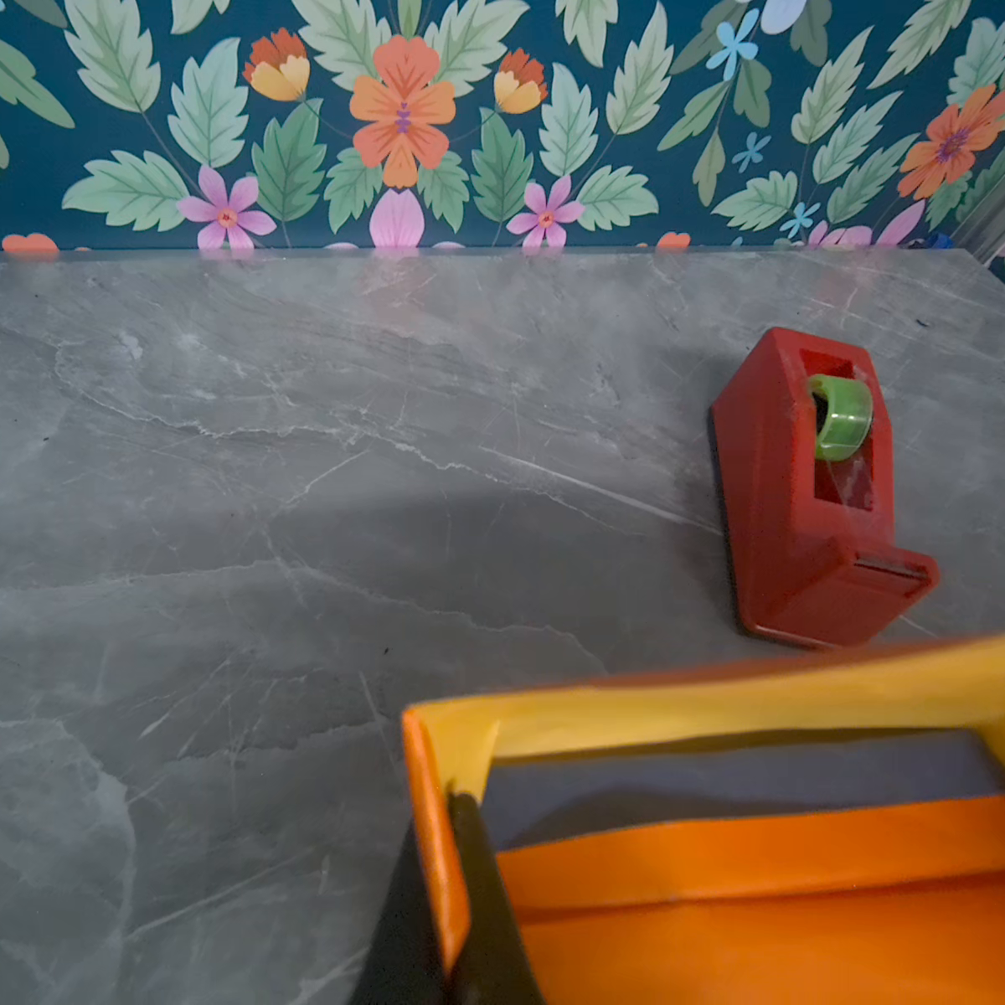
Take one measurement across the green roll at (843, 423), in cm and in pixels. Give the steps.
True size ≈ 3.9 cm
Edge pixels: (839, 376), (847, 460)
Size in pixels = sqrt((847 - 839)^2 + (460 - 376)^2) = 84 px
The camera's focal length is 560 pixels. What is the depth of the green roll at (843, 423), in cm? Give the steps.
Depth = focal length * true size / size in pixels = 560 * 3.9 / 84 = 26.0 cm
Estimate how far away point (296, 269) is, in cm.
39.0
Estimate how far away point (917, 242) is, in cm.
57.6
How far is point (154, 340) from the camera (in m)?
0.336
